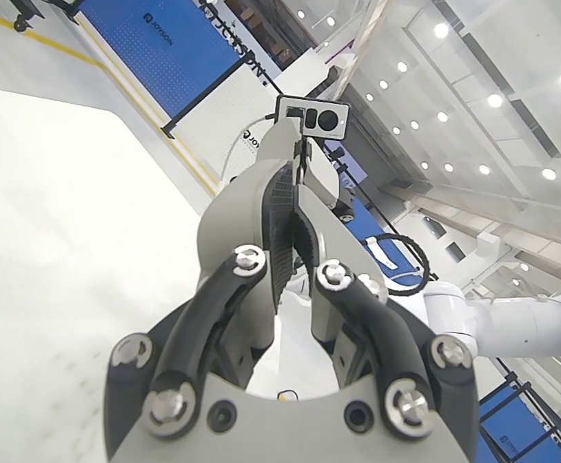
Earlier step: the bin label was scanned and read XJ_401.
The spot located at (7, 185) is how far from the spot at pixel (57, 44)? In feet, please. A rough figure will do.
9
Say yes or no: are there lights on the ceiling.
Yes, several are lit.
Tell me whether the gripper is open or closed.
The gripper looks closed or nearly closed, with its fingertips close together.
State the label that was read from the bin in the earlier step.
The bin label read XJ_401.
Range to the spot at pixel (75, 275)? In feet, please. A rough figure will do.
1
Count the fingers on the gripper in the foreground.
The gripper has two fingers.
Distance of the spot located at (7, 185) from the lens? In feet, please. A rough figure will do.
1
